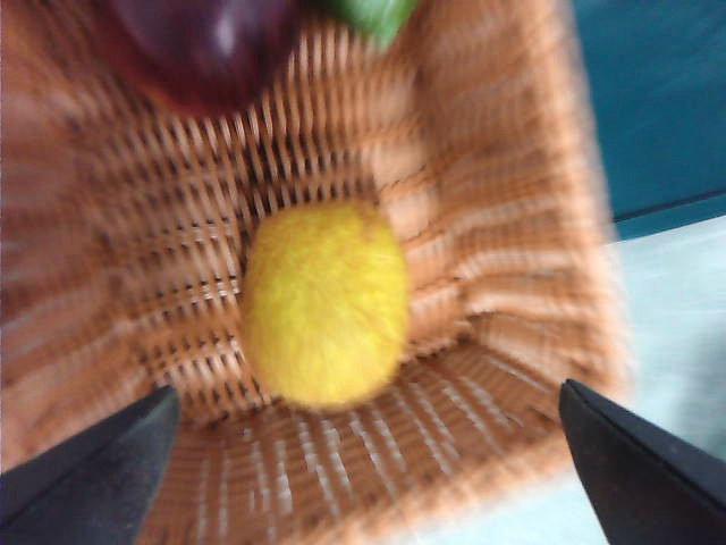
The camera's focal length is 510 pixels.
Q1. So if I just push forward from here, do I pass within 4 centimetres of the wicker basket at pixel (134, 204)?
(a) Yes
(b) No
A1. (b) No

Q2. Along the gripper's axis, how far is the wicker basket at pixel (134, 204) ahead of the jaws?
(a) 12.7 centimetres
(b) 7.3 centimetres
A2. (b) 7.3 centimetres

